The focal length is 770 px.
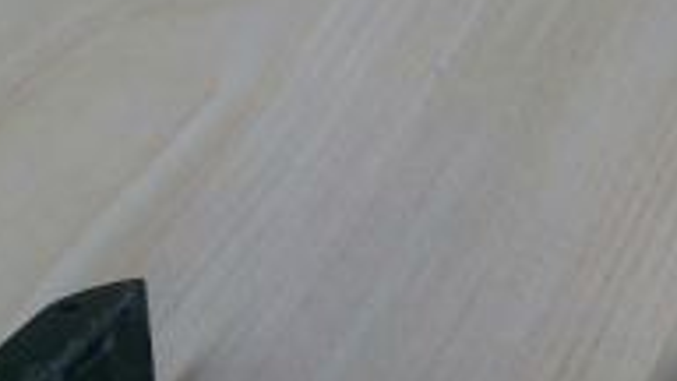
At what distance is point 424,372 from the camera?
0.103 m

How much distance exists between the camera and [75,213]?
121 millimetres

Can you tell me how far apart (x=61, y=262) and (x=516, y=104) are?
0.253 feet

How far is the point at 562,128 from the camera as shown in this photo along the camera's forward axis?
12.6 centimetres

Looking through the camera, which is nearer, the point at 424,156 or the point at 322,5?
the point at 424,156

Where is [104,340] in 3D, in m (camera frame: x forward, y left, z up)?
(0.077, 0.023, -0.015)

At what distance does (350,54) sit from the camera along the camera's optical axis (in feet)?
0.452

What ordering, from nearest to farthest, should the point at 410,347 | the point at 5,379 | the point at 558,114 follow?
the point at 5,379, the point at 410,347, the point at 558,114

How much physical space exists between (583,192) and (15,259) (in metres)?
0.088

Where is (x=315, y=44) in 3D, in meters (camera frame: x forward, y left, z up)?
(0.139, 0.004, 0.026)

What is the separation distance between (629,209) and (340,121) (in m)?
0.049

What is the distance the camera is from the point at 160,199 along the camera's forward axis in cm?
12.2

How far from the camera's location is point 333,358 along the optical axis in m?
0.105

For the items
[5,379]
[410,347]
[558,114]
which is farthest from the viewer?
[558,114]

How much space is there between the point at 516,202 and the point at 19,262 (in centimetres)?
7.6

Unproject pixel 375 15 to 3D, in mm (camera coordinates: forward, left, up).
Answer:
(143, -7, 31)

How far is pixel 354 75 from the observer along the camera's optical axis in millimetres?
135

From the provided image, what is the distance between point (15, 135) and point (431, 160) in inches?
2.70

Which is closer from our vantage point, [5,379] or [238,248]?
[5,379]

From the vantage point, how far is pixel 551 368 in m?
0.103

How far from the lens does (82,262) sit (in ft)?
0.381

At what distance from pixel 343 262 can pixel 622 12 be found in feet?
0.237

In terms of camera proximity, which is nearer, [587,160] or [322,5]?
[587,160]
